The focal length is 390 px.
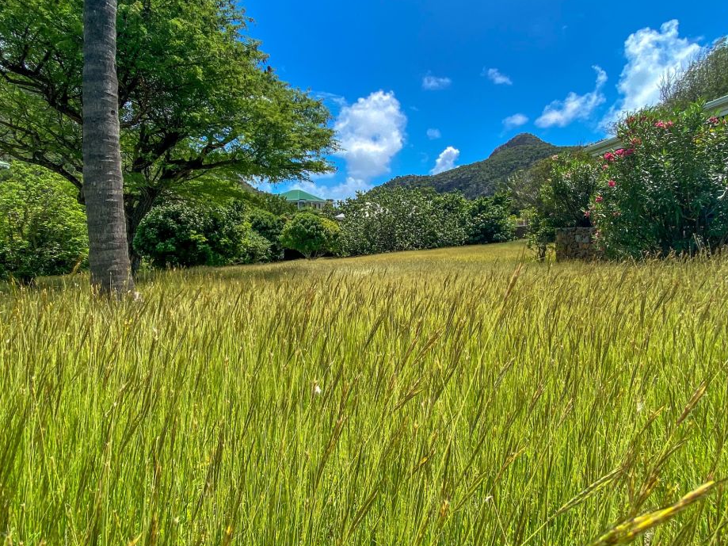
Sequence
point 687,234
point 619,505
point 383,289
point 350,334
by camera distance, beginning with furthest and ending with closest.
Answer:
point 687,234
point 383,289
point 350,334
point 619,505

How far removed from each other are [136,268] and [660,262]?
449 inches

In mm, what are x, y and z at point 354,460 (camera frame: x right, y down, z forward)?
(-26, 492, 1054)

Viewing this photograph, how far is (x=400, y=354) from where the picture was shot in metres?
2.01

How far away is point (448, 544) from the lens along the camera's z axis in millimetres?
1073

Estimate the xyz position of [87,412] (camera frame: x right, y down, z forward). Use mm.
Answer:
(-1005, 500, 1433)

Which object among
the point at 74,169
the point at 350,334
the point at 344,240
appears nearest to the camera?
the point at 350,334

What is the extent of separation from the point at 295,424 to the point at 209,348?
2.26 feet

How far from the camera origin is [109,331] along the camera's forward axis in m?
2.14

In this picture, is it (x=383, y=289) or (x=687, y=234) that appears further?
(x=687, y=234)

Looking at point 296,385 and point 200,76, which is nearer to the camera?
point 296,385

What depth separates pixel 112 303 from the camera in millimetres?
3197

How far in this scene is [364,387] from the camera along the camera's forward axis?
1.61 m

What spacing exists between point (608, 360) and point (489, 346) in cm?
58

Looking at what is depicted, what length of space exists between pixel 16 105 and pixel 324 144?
6.85 meters

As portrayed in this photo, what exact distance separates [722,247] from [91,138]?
9.14 metres

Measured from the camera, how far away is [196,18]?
776cm

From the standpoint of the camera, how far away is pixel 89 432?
1.36 metres

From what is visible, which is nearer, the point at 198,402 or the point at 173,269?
the point at 198,402

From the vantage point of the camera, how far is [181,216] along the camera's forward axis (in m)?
12.7

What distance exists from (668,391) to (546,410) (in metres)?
0.68

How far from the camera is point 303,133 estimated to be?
400 inches

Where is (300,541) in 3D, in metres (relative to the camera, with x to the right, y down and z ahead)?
(-0.16, 0.65, 0.99)
